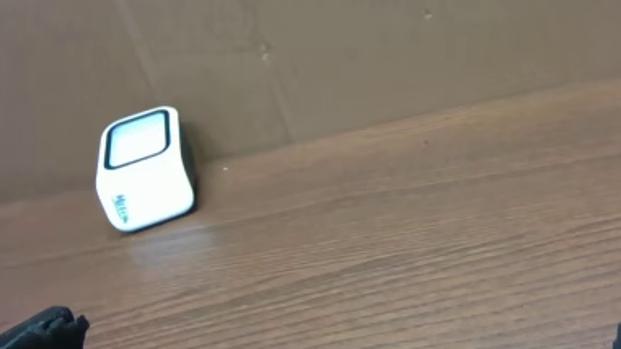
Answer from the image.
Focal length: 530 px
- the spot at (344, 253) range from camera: 43.1 cm
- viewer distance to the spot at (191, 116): 67.2 cm
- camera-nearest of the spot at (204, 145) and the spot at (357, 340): the spot at (357, 340)
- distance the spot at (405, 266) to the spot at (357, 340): 7.2 cm
